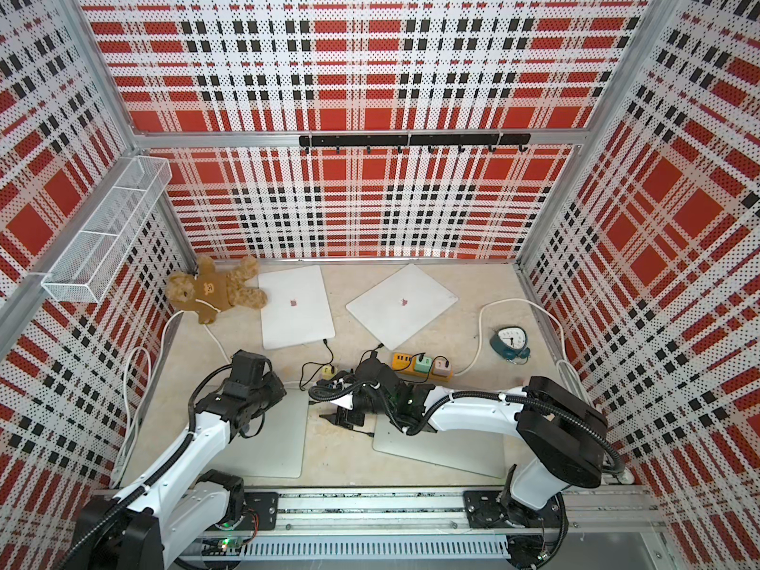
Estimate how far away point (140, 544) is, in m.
0.388
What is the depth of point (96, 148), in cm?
80.0
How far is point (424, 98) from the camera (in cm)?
85.1
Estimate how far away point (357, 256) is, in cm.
128.1
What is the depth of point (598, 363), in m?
0.923
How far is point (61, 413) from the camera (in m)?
0.699
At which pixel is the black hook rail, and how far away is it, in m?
(369, 141), 0.897 m
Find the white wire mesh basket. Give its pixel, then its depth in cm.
(84, 271), 69.5 cm
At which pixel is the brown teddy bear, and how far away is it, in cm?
(208, 291), 104.7 cm
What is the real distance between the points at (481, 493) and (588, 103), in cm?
97.2
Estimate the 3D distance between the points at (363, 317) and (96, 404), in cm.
71.3
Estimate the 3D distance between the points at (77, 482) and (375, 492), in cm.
63.6
